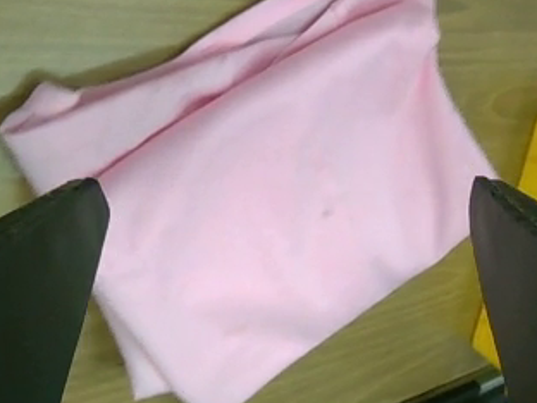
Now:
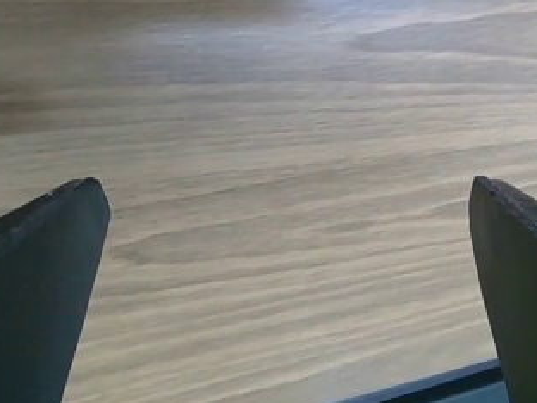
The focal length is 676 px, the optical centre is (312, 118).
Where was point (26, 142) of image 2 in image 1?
out of view
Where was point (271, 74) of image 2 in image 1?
hidden
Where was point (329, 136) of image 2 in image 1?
hidden
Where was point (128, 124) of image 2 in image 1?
out of view
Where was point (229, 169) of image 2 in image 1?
out of view
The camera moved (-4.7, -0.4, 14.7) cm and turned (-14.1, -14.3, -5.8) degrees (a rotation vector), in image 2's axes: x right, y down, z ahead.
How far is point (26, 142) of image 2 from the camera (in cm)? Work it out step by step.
In image 1: out of view, so can't triangulate
Depth by eye ≈ 16.4 cm
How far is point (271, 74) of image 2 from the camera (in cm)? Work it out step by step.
In image 1: hidden, so can't triangulate
Depth by eye ≈ 18.3 cm
